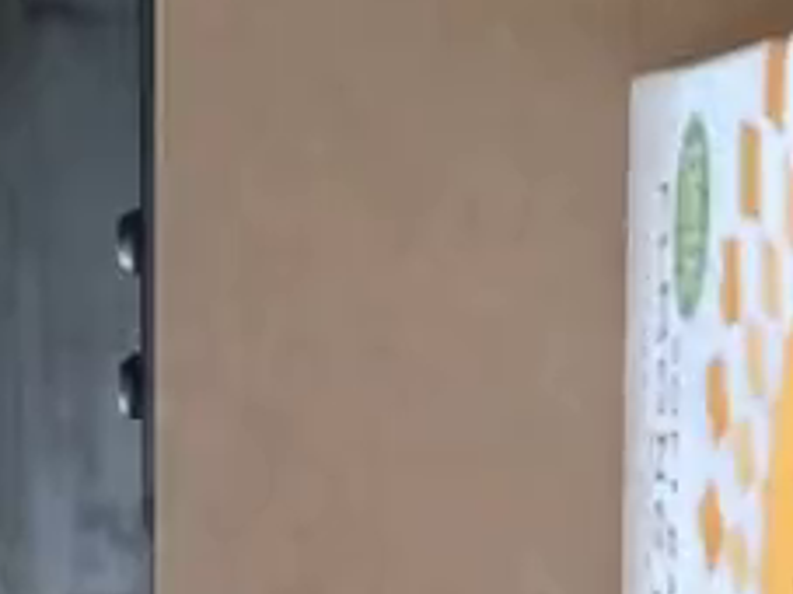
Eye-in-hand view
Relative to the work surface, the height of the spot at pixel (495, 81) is 0 millimeters.
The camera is 250 millimeters above the work surface.
